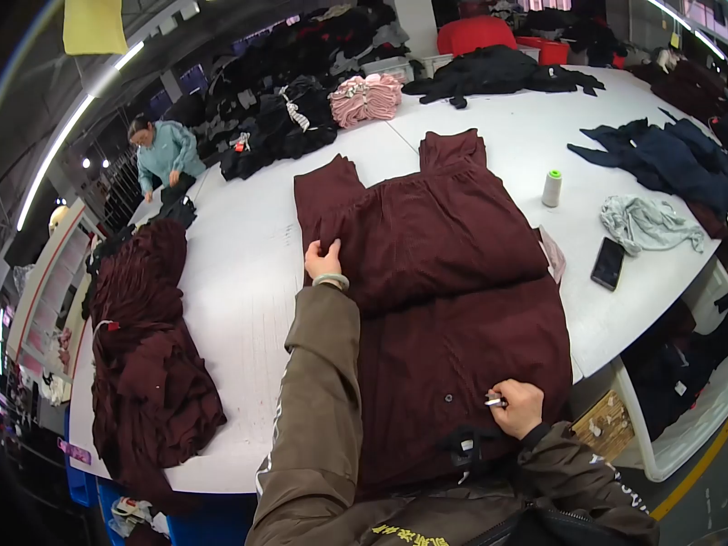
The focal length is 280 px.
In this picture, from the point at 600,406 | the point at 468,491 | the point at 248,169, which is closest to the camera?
the point at 468,491

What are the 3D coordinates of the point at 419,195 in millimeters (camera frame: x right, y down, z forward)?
(122, -173, 595)

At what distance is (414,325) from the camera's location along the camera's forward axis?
54.2cm

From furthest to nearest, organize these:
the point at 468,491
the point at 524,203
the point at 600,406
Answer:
the point at 524,203 > the point at 600,406 > the point at 468,491

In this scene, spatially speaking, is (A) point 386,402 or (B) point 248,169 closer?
(A) point 386,402

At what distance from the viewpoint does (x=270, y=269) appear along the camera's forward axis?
33.15 inches

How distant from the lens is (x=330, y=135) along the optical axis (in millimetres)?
1326

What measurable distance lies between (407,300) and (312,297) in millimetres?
193

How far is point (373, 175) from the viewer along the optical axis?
38.38 inches

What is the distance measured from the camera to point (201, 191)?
1597 millimetres

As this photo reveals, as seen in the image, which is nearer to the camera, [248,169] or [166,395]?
[166,395]

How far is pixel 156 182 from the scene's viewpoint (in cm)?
191.4

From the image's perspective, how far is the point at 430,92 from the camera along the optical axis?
1443 millimetres

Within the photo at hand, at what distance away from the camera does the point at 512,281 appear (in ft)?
1.69

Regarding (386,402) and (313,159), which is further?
(313,159)

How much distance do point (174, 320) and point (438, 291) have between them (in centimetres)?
84.5

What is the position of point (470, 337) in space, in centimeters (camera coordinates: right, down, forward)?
(19.7, 12.1, 49.0)

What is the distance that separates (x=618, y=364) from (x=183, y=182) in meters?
2.74

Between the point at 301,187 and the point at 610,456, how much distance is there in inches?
52.41

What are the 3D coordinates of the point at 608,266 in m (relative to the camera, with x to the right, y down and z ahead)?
(0.592, -0.017, 0.489)

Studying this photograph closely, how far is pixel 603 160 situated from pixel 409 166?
2.578 ft

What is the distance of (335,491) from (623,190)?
1069 millimetres

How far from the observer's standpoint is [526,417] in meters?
0.35
